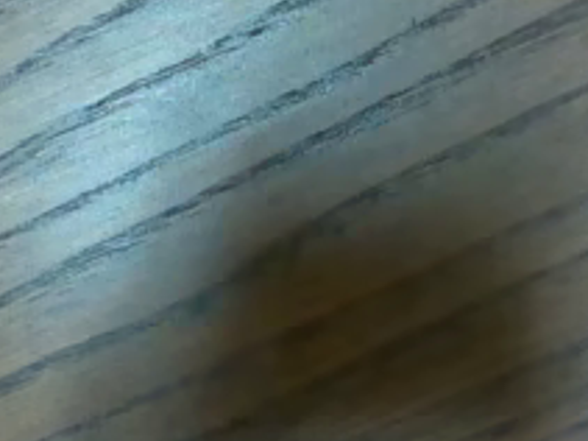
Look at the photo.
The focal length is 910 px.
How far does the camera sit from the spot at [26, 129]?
I'd estimate 128 millimeters.
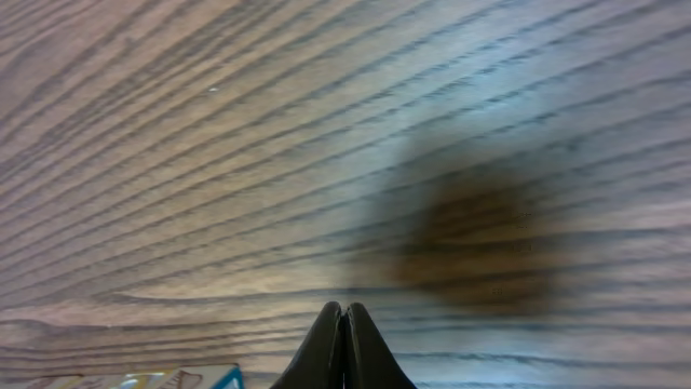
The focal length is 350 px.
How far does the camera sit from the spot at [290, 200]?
I'd estimate 124 millimeters.
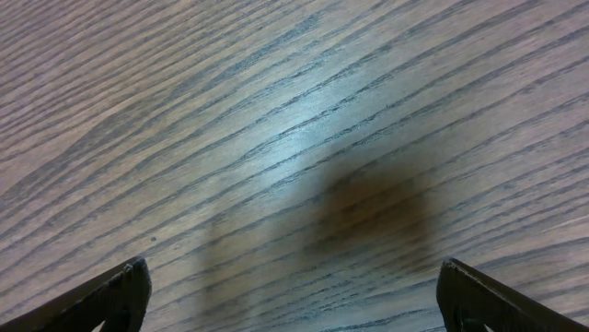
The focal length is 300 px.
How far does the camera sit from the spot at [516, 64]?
I'd estimate 116 millimeters.
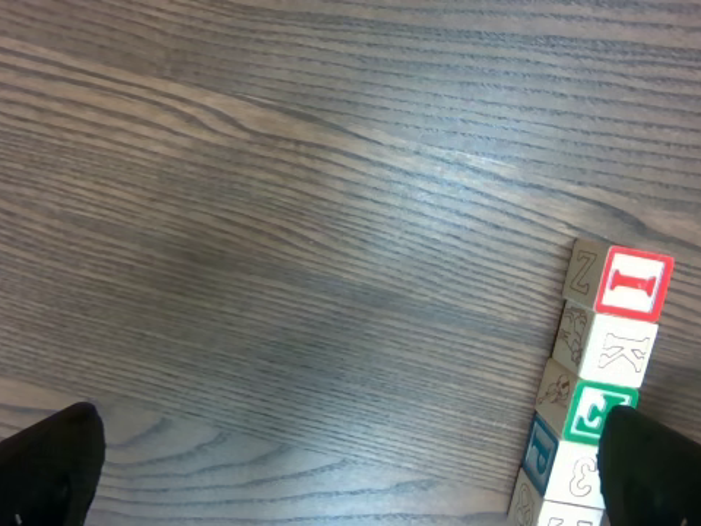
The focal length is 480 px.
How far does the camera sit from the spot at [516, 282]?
I'd estimate 234 millimeters.
